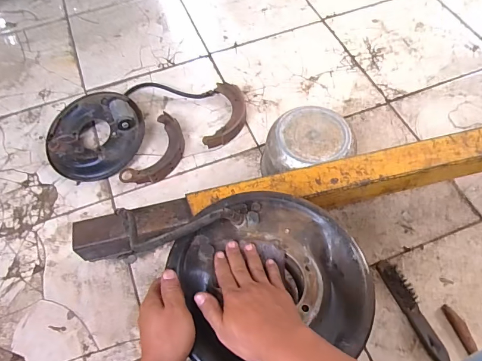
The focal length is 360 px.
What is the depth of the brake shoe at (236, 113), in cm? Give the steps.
Opposite edges: (226, 82), (211, 148)
Real size across the line of sight ≈ 18.8 cm
Size in the image = √((226 − 211)² + (148 − 82)²) = 68 px
Depth = focal length × real size / size in the image = 360 × 18.8 / 68 = 99.5 cm
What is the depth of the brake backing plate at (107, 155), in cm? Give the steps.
Opposite edges: (47, 136), (144, 136)
Real size across the line of sight ≈ 26.2 cm
Size in the image = 144 − 47 = 97 px
Depth = focal length × real size / size in the image = 360 × 26.2 / 97 = 97.2 cm
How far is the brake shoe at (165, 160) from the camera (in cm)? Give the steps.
Opposite edges: (171, 115), (124, 183)
Real size across the line of sight ≈ 22.1 cm
Size in the image = √((171 − 124)² + (183 − 115)²) = 83 px
Depth = focal length × real size / size in the image = 360 × 22.1 / 83 = 95.9 cm
